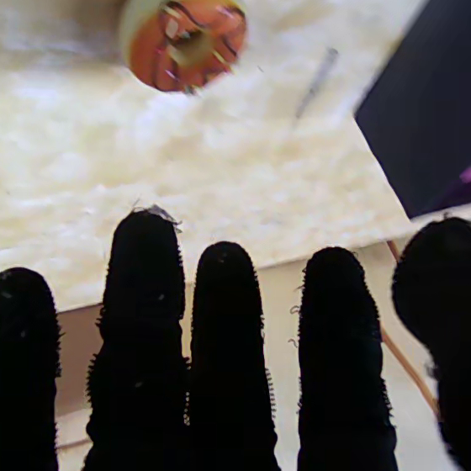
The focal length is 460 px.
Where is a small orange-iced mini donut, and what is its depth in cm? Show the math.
Location: (182, 29)
Edges: (119, 29), (246, 29)
Size in pixels = 246 - 119 = 127 px
Physical size ~ 4.5 cm
Distance = focal length * physical size / size in pixels = 460 * 4.5 / 127 = 16.3 cm
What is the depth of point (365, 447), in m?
0.097
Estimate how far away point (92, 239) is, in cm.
31.0
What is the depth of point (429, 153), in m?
0.227
